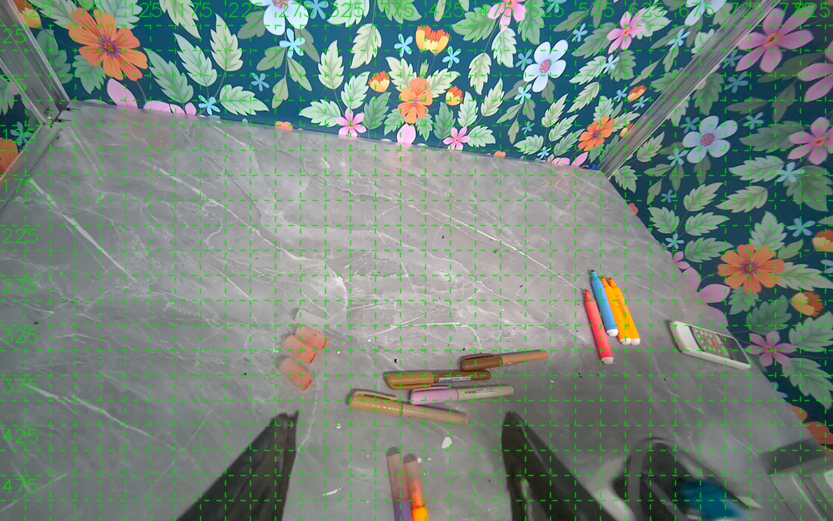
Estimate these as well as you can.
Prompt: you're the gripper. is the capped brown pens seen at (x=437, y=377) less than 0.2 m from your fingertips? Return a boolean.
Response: false

